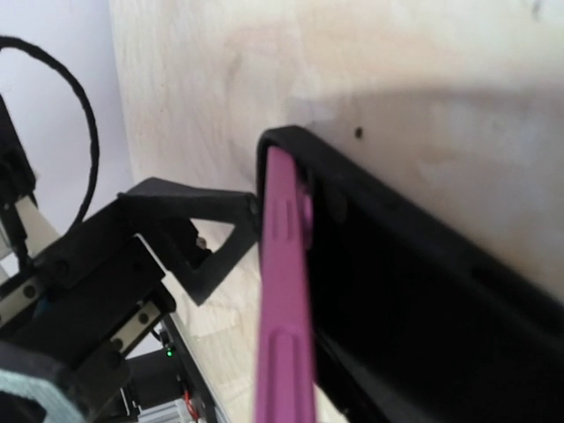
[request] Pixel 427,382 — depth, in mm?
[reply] Approx. 100 millimeters
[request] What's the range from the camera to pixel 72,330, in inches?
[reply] Approx. 7.2 inches
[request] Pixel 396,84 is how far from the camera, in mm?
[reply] Approx. 98 millimeters
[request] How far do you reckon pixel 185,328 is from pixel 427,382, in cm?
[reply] Approx. 39.9 centimeters
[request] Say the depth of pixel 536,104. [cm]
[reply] Approx. 6.8 centimeters
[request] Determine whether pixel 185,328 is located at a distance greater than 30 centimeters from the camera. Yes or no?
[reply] Yes
